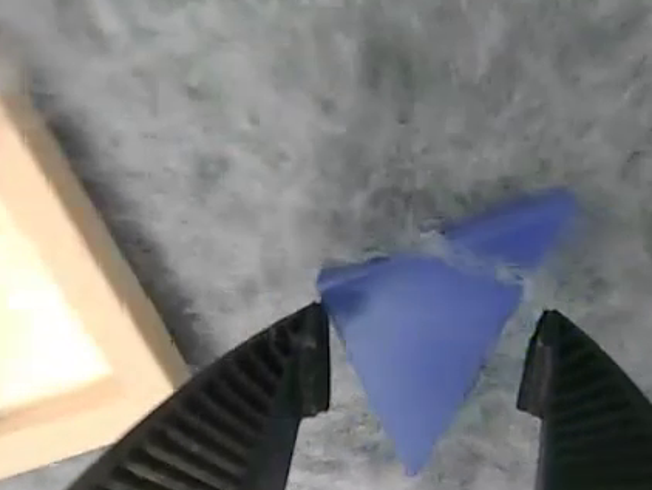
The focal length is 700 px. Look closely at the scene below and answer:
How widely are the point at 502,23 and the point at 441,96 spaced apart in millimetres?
15

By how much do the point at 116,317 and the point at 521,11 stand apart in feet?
0.284

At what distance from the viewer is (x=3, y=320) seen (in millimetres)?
140

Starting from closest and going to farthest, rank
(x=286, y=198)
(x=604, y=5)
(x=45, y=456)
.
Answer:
(x=604, y=5)
(x=286, y=198)
(x=45, y=456)

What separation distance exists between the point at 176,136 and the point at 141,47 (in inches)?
0.62

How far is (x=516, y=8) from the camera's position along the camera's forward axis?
10.6 cm

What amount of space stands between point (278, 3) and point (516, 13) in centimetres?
3.7

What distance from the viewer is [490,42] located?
0.357 ft

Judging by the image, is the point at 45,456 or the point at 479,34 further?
the point at 45,456

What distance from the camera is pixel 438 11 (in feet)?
0.353

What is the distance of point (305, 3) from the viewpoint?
0.109 metres

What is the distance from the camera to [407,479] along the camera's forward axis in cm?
15.0

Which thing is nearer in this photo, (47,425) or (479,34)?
(479,34)

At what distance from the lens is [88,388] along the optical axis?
144 mm

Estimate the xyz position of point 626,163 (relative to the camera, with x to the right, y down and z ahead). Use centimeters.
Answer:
(5.0, -1.4, 11.5)

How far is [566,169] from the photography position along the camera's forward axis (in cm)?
11.6

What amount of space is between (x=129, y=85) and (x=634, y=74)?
0.270 feet

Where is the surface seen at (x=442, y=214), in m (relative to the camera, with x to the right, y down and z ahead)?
(0.021, -0.005, 0.123)

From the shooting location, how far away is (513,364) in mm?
135

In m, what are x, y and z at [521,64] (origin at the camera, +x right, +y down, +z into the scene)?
(0.031, -0.029, 0.110)

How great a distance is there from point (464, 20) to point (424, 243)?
1.54 inches

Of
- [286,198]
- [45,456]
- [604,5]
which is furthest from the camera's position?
[45,456]

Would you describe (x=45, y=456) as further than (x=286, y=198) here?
Yes
